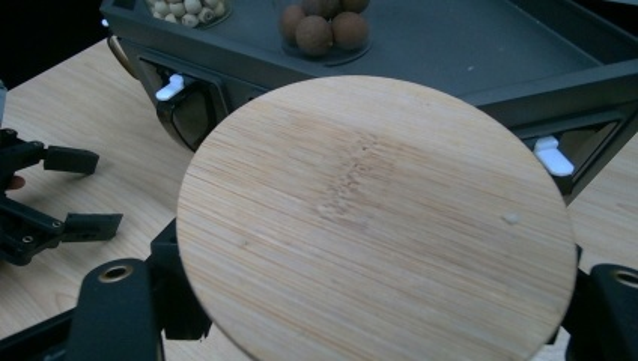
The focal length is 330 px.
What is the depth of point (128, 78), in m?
0.431
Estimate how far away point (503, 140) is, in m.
0.084
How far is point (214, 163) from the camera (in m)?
0.081
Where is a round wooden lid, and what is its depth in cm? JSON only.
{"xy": [375, 236], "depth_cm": 6.8}
